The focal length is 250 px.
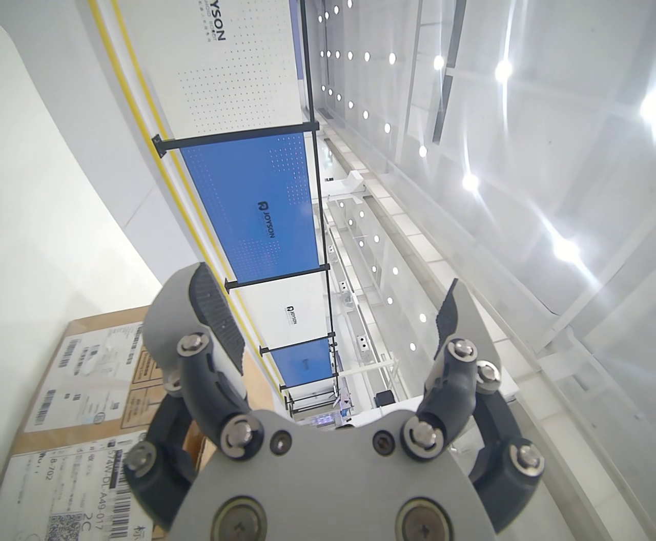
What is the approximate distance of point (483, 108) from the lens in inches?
249.61

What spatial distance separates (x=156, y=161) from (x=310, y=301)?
2133 mm

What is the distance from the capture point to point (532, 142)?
17.836ft

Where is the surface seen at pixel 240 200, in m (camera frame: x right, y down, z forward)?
(-0.816, -0.613, 2.113)

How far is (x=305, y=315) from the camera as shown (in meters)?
3.33

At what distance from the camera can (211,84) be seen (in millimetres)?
1563

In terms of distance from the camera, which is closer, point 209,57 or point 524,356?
point 209,57

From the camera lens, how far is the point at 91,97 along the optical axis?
1.08m

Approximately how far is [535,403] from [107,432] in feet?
27.63

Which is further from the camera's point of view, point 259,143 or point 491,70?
point 491,70

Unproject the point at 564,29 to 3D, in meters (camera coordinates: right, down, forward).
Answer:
(4.457, -4.680, 3.960)

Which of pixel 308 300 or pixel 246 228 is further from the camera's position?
pixel 308 300

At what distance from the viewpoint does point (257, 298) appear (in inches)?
115.65

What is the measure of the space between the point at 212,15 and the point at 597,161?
21.669 ft

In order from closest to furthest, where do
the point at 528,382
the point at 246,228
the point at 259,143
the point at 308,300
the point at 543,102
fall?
the point at 259,143
the point at 246,228
the point at 308,300
the point at 543,102
the point at 528,382

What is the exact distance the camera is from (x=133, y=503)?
0.15 meters

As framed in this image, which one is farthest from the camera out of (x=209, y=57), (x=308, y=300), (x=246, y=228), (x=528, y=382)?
(x=528, y=382)

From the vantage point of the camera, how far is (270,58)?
153.7cm

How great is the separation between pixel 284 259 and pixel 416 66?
9311 mm

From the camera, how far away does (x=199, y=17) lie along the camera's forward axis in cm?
132.5

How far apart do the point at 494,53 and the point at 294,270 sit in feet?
24.36

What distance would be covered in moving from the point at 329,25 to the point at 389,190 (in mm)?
8070

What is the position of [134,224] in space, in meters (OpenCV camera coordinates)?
(-1.097, -0.250, 1.291)
